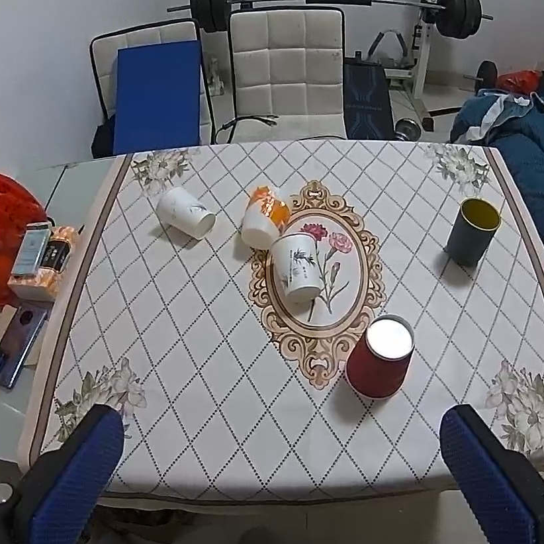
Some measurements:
<question>Does a band rising from the image's bottom edge touch the red paper cup @ (377, 365) before it touches the orange-and-white cup @ (267, 212)?
A: yes
B: no</question>
<answer>A</answer>
<question>Rotating the picture 90 degrees counterclockwise, which would sit farther right, the red paper cup @ (377, 365) or the plain white cup @ (179, 210)?
A: the plain white cup
B: the red paper cup</question>
<answer>B</answer>
<question>After setting the jaws for the orange-and-white cup @ (267, 212) and then reaching for the white diamond-patterned cloth @ (223, 419), is the jaw gap too wide or too narrow?
A: too wide
B: too narrow</question>
<answer>B</answer>
<question>Listing them right to left as the camera sees them, which should I name first, the red paper cup @ (377, 365) or the plain white cup @ (179, 210)?
A: the red paper cup
B: the plain white cup</question>
<answer>A</answer>
<question>When adding a border on one side to centre the plain white cup @ (179, 210), which side is left without a border, right or left?
A: right
B: left</question>
<answer>A</answer>
<question>Gust hitting the red paper cup @ (377, 365) on its outward-facing side: would it move right or left in the photo?
A: left
B: right</question>
<answer>A</answer>
